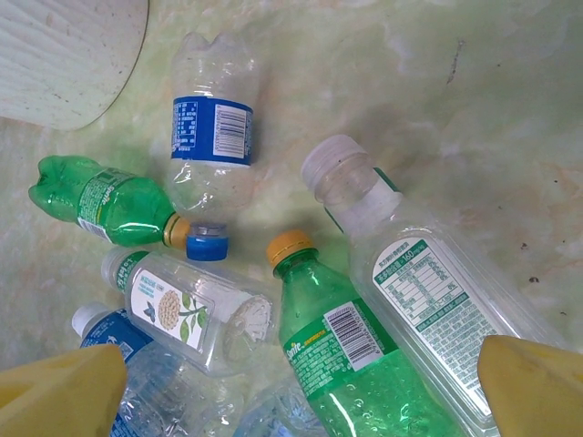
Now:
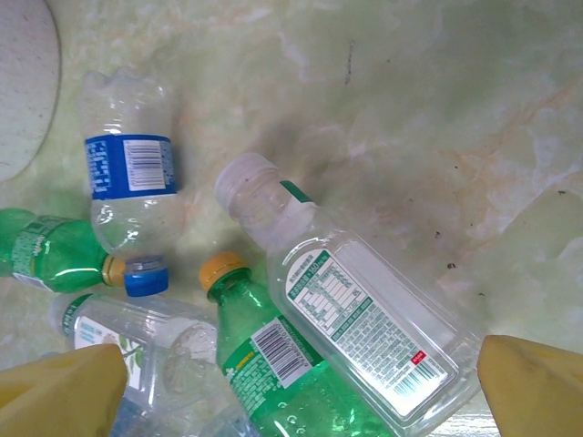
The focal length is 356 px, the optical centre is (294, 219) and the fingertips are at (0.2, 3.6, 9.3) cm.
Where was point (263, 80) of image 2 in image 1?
[359, 67]
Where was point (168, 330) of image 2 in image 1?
[232, 297]
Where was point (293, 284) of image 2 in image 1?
[382, 269]
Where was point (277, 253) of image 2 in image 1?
[365, 237]
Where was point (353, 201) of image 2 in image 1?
[437, 200]
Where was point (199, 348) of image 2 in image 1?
[253, 320]
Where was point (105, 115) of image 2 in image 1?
[200, 76]
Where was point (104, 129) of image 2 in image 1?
[197, 91]
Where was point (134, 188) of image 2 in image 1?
[217, 153]
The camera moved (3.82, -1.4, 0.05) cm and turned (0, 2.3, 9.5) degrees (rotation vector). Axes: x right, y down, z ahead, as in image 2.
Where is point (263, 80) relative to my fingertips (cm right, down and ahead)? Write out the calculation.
Match in image 1: (359, 67)
Lens distortion: small
Without the rotation = (359, 67) rotated by (0, -2.3, -9.5) degrees = (319, 60)
Parallax in x = 319 - 263 = 56 px
Pixels from centre = 319 - 294 = 25 px
Depth = (focal length * move right - pixels from centre * move ahead) / parallax = (356 * 3.82 - 25 * 0.05) / 56 = (1359.92 - 1.25) / 56 = 1358.67 / 56 = 24.3 cm
Right of the camera = (x - centre x) * depth / focal length = (263 - 294) * 24.3 / 356 = -2.1 cm
Down from the camera = (y - centre y) * depth / focal length = (80 - 219) * 24.3 / 356 = -9.5 cm
Offset = (right, down, depth) - fingertips = (-2.1, -9.5, 24.3) - (0.2, 3.6, 9.3) = (-2.3, -13.1, 15.0) cm
Between the fingers? no
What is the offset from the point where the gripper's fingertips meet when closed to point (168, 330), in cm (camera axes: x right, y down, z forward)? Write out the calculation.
Match in image 1: (232, 297)
Lens distortion: small
Without the rotation = (232, 297) rotated by (0, -2.3, -9.5) degrees = (231, 308)
Parallax in x = 231 - 168 = 63 px
Pixels from centre = 231 - 294 = -63 px
Depth = (focal length * move right - pixels from centre * move ahead) / parallax = (356 * 3.82 - (-63) * 0.05) / 63 = (1359.92 - (-3.15)) / 63 = 1363.07 / 63 = 21.6 cm
Right of the camera = (x - centre x) * depth / focal length = (168 - 294) * 21.6 / 356 = -7.6 cm
Down from the camera = (y - centre y) * depth / focal length = (330 - 219) * 21.6 / 356 = 6.7 cm
Offset = (right, down, depth) - fingertips = (-7.6, 6.7, 21.6) - (0.2, 3.6, 9.3) = (-7.8, 3.1, 12.3) cm
Between the fingers? no
